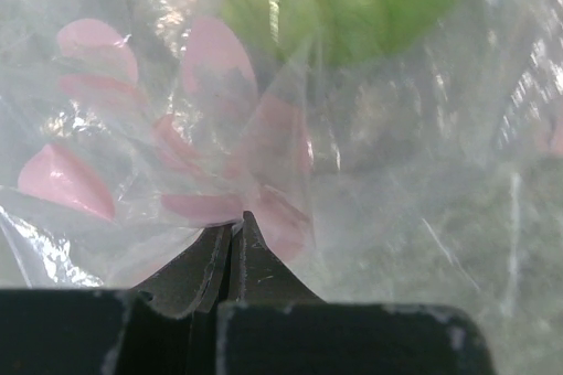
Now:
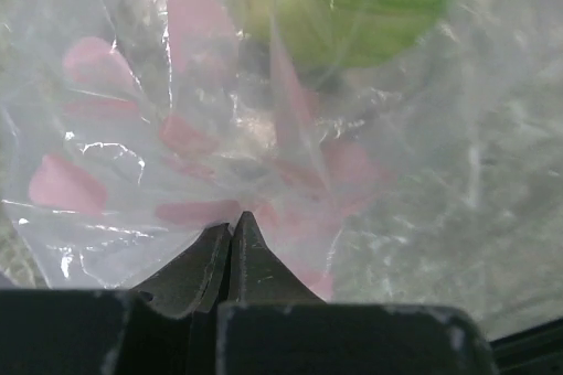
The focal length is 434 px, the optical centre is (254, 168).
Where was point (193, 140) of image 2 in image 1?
hidden
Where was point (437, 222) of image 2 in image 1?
hidden
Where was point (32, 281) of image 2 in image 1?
hidden
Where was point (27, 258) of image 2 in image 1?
hidden
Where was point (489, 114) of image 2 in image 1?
[534, 224]
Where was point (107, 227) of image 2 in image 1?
hidden
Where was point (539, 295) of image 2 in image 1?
out of view
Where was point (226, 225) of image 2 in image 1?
on the gripper
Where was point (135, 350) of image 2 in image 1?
on the gripper
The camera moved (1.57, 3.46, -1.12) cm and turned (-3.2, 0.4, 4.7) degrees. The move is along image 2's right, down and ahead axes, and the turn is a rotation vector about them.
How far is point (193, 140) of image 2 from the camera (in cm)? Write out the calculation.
Match in image 1: hidden, so can't triangulate
Depth: about 23.9 cm
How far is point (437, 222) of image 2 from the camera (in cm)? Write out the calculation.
Match in image 1: hidden, so can't triangulate
Depth: about 27.0 cm
